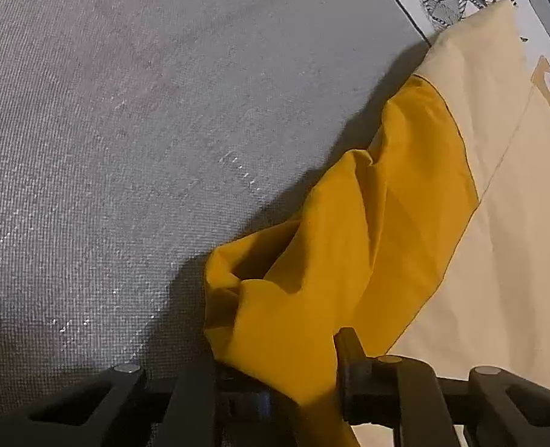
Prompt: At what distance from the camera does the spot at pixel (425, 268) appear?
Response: about 17.5cm

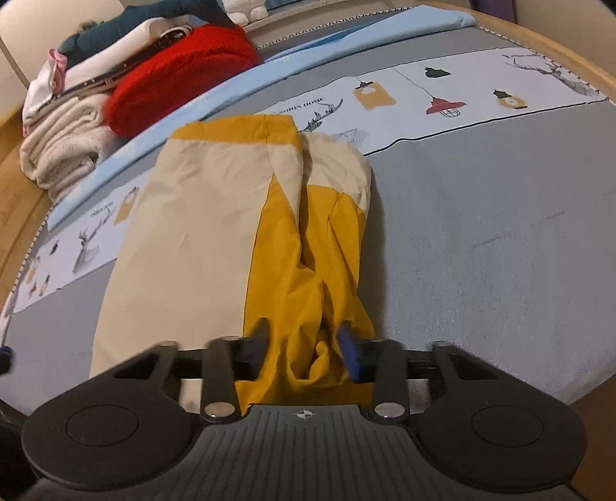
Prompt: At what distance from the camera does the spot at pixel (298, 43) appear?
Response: about 91.0cm

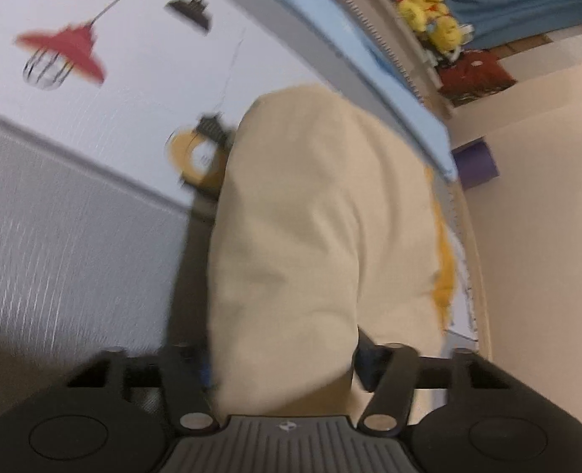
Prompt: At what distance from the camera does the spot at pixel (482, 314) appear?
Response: about 81.2cm

